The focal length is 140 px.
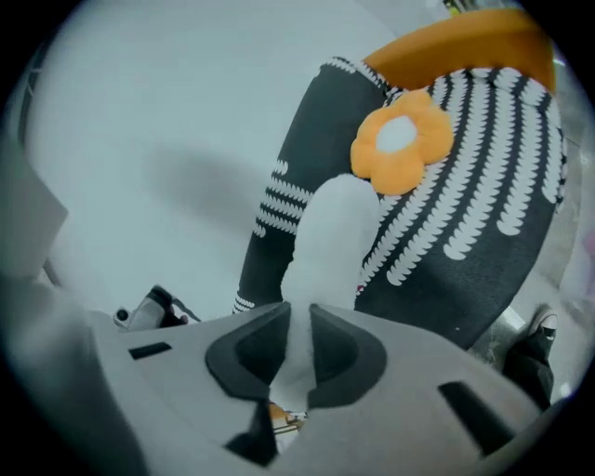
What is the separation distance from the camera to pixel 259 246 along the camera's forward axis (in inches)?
23.83

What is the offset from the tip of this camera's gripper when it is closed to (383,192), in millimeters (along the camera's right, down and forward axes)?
(232, -159, 229)

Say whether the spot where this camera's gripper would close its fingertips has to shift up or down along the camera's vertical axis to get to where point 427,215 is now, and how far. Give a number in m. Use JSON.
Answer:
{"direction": "up", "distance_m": 0.091}

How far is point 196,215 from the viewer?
521 millimetres

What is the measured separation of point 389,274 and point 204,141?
0.714 meters

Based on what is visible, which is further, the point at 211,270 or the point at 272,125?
the point at 211,270

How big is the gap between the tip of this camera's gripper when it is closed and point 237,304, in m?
0.859

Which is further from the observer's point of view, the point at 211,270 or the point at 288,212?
the point at 211,270

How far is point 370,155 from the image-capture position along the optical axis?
0.342 metres

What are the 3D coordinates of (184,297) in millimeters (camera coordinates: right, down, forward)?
(-728, 410, 702)

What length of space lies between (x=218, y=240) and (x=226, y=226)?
0.084 meters

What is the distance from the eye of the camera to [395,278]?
11.08 inches

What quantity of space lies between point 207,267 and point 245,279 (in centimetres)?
21.4

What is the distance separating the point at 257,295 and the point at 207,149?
28.51 inches

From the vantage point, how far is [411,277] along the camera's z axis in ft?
0.816

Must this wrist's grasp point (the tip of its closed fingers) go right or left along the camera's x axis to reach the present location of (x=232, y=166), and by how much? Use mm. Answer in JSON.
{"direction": "left", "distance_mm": 244}

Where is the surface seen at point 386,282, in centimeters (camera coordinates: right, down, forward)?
(21.3, 12.1, 30.1)

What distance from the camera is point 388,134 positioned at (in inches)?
11.74

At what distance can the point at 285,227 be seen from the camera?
560mm

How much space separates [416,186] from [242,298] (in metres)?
0.917

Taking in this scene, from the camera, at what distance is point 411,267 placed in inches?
9.94

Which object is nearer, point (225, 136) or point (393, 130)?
point (393, 130)

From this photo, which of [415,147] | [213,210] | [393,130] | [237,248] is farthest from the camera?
[237,248]

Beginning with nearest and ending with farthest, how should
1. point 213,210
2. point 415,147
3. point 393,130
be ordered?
1. point 415,147
2. point 393,130
3. point 213,210

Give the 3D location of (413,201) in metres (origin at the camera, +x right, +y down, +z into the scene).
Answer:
(0.270, -0.074, 0.274)

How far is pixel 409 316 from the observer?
0.765 feet

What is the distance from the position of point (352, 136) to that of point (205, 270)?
0.905 meters
